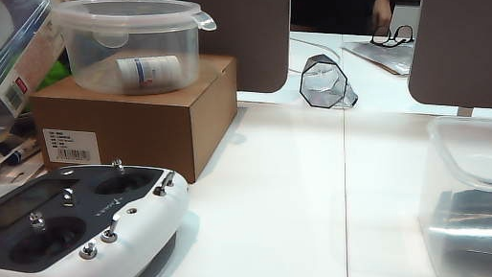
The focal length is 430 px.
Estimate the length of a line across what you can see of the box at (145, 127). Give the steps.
Real span ~ 25.6 cm
Opposite edges: (42, 144), (236, 113)
Apparent span = sqrt((236 - 42)**2 + (144 - 113)**2) = 196 px
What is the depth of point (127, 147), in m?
0.460
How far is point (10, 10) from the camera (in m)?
0.447
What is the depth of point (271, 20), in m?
0.638
